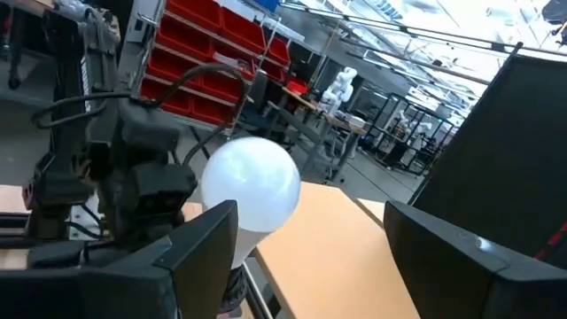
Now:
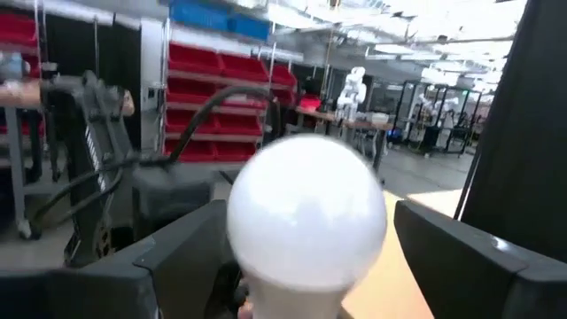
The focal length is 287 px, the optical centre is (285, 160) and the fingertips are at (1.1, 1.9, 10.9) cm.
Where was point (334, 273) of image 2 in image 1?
[264, 224]
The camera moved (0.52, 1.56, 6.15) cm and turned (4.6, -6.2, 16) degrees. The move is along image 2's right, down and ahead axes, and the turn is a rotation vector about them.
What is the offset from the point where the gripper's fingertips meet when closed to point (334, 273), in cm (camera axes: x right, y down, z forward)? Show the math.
Same point in image 1: (264, 224)
Lens distortion: too large to triangulate
Depth by eye ≈ 9.1 cm
Right of the camera = (x - centre x) × depth / focal length = (334 - 285) × 9.1 / 287 = 1.6 cm
Down from the camera = (y - centre y) × depth / focal length = (273 - 160) × 9.1 / 287 = 3.6 cm
From the fingertips = (right, down, depth) - fingertips = (1.6, 3.6, 9.1) - (1.1, 1.9, 10.9) = (0.5, 1.7, -1.8) cm
Between the fingers? yes
